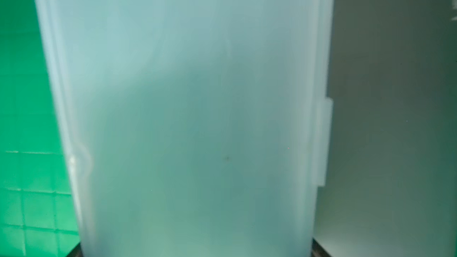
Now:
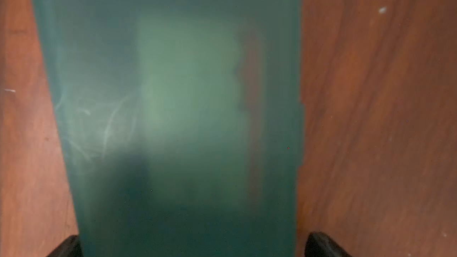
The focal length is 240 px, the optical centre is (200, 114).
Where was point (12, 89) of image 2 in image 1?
out of view
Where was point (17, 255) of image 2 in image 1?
out of view
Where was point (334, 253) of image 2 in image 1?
on the gripper
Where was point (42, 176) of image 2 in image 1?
out of view
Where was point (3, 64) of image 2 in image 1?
out of view
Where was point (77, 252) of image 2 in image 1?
on the gripper
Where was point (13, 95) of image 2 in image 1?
out of view
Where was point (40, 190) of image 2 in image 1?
out of view
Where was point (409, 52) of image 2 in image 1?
out of view
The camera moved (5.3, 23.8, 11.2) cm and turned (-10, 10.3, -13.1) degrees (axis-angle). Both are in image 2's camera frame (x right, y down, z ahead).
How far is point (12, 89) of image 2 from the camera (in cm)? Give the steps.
Match in image 1: out of view, so can't triangulate
Estimated depth ≈ 9.2 cm
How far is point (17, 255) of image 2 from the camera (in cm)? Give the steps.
Match in image 1: out of view, so can't triangulate
Estimated depth ≈ 10.8 cm
